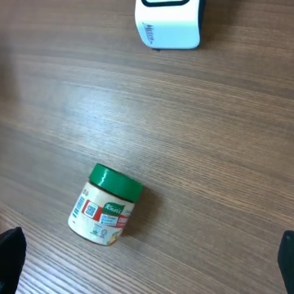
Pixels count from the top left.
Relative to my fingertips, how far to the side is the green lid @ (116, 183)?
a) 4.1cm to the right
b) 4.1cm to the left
b
